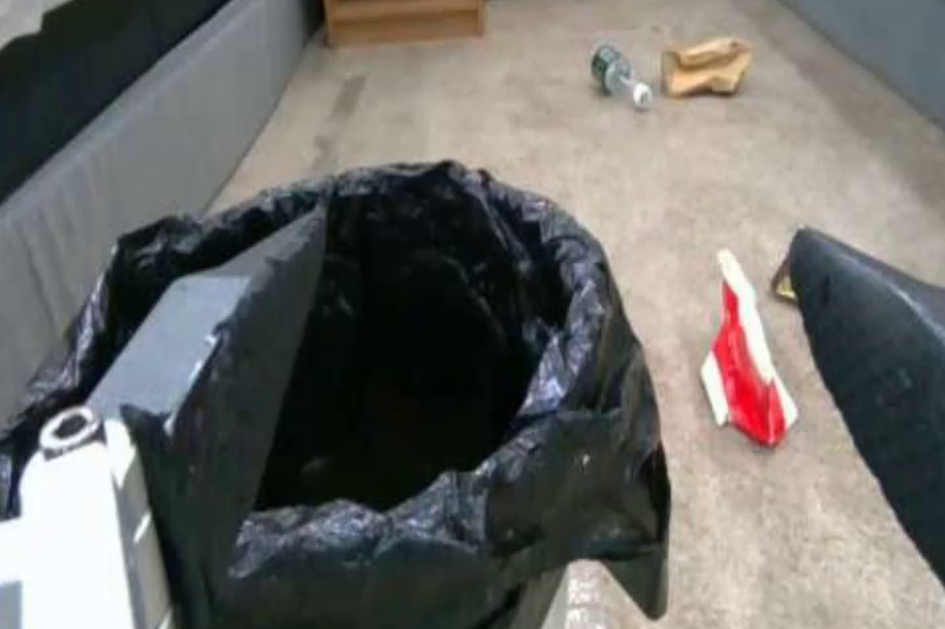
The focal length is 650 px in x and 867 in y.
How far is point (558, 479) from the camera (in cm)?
23.3
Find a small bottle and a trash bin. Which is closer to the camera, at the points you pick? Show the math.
Small bottle: at (609, 65), depth ≈ 127.7 cm
Trash bin: at (381, 448), depth ≈ 44.5 cm
Depths: 44.5 < 127.7
Answer: trash bin
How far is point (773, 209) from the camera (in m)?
0.943
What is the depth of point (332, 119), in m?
1.289
